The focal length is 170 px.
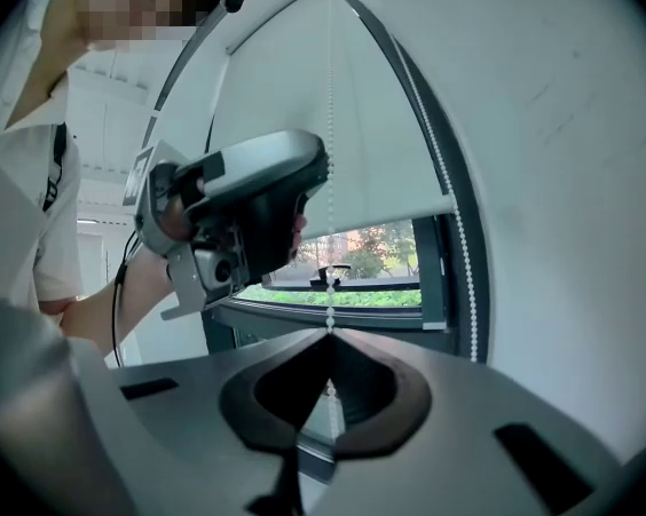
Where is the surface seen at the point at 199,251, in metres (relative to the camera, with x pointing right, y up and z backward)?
(-0.097, 0.004, -0.120)

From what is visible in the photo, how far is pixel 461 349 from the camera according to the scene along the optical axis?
0.161 meters

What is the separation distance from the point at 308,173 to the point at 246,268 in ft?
0.339

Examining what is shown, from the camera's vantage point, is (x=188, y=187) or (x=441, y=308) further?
(x=441, y=308)

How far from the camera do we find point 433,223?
20.7 cm

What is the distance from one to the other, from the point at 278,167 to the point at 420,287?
8.93 inches

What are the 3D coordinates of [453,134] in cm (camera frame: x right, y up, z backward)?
(16.3, 15.3, -15.2)

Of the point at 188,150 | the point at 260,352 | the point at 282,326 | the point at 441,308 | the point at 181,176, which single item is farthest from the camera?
the point at 188,150

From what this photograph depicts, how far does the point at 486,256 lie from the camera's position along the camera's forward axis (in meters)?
0.146

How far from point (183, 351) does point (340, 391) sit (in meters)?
0.674

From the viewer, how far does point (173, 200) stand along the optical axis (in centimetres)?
10.9

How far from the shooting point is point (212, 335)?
57.6 cm

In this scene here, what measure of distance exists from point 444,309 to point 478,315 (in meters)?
0.052

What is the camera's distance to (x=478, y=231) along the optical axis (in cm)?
15.0

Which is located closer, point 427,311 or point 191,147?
point 427,311

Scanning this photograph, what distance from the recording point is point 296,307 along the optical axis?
1.256 feet

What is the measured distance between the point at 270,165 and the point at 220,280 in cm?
9.7

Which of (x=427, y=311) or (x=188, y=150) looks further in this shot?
(x=188, y=150)

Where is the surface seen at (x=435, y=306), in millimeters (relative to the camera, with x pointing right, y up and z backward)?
(153, -68, -208)

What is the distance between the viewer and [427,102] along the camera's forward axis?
0.531ft

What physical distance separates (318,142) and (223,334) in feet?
2.451

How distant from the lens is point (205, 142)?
1.907 ft

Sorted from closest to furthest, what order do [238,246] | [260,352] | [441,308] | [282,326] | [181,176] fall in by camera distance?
1. [260,352]
2. [181,176]
3. [238,246]
4. [441,308]
5. [282,326]
